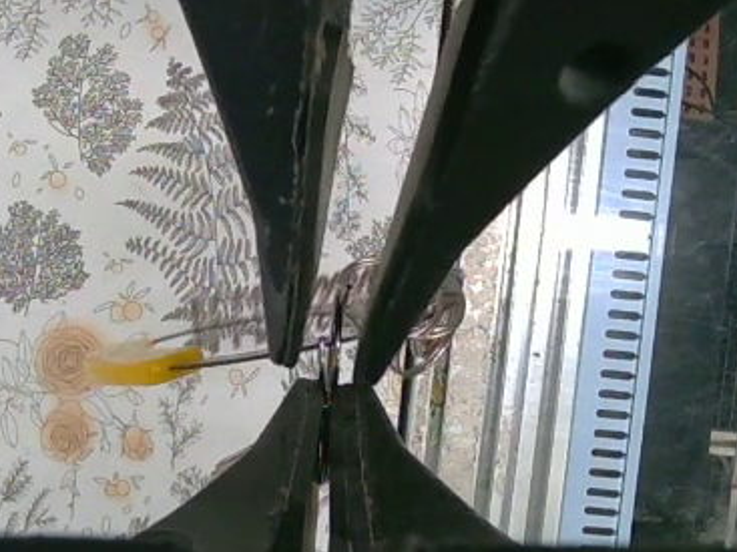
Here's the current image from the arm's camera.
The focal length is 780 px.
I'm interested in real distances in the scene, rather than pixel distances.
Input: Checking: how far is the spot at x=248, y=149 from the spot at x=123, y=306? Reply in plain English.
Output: 33.8cm
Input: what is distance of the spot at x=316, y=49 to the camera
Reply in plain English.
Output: About 8.9cm.
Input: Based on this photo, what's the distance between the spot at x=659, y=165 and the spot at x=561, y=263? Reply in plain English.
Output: It comes to 7.6cm.
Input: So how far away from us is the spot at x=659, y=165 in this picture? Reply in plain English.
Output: Estimated at 43.2cm.
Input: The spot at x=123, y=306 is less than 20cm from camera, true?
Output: no
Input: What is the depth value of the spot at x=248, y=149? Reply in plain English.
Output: Looks like 10.2cm.
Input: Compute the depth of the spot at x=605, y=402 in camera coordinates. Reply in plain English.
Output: It's 43.0cm away.
